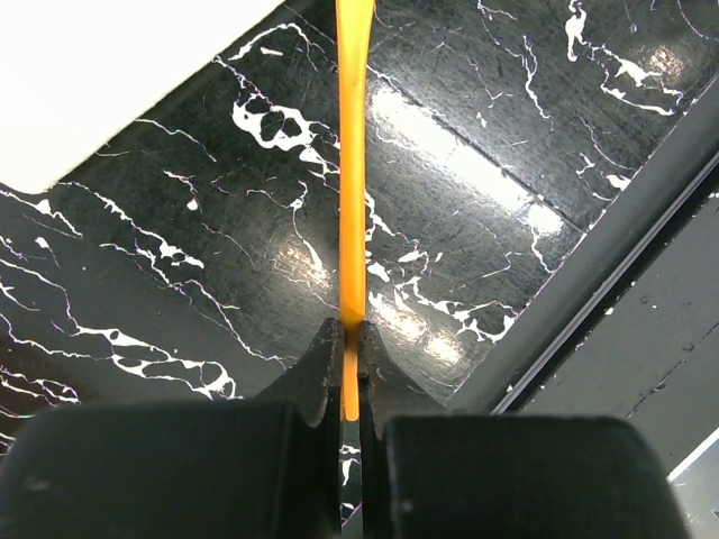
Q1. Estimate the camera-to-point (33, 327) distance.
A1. About 26.2 cm

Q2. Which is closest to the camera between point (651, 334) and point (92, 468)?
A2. Point (92, 468)

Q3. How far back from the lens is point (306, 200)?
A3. About 24.3 cm

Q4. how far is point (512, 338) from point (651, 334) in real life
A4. About 8.6 cm

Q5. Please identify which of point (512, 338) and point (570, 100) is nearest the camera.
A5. Point (570, 100)

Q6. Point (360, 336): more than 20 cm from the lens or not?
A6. Nope

